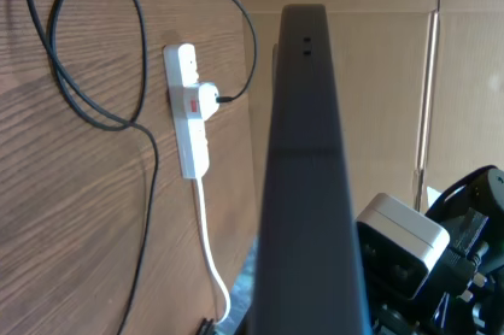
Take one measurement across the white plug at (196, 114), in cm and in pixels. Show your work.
True span ≈ 20.1 cm
Opposite edges: (186, 44), (205, 171)
Apparent span = √((205 − 186)² + (171 − 44)²) = 128 px
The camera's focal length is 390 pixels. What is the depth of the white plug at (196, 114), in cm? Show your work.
Depth = focal length × true span ÷ apparent span = 390 × 20.1 ÷ 128 = 61.2 cm
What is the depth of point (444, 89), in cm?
92.2
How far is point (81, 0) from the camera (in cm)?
38.5
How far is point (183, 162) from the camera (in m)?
0.611
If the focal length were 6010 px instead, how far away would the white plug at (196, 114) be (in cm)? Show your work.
Depth = focal length × true span ÷ apparent span = 6010 × 20.1 ÷ 128 = 943.8 cm
